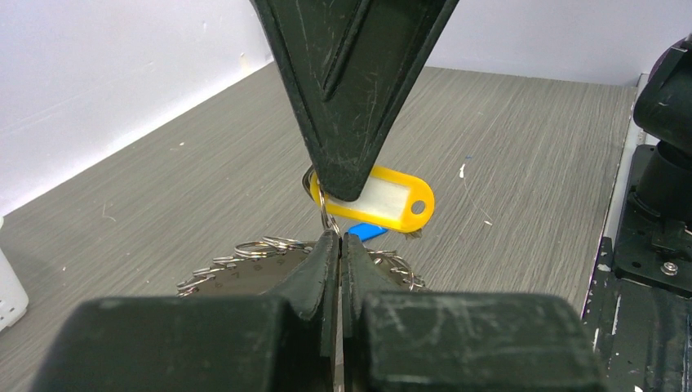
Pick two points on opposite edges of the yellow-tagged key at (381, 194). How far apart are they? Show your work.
Physical size ≈ 2.1 cm
Opposite edges: (374, 224), (388, 168)
Size in the image = √((388 − 374)² + (224 − 168)²) = 58 px
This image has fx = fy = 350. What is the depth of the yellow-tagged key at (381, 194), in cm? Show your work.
Distance from the camera = focal length × physical size ÷ size in the image = 350 × 2.1 ÷ 58 = 12.7 cm
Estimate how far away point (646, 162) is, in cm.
37.4
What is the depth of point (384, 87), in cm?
11.3
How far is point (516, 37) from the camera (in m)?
0.58
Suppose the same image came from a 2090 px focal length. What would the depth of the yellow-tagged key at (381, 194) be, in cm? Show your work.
Distance from the camera = focal length × physical size ÷ size in the image = 2090 × 2.1 ÷ 58 = 75.7 cm
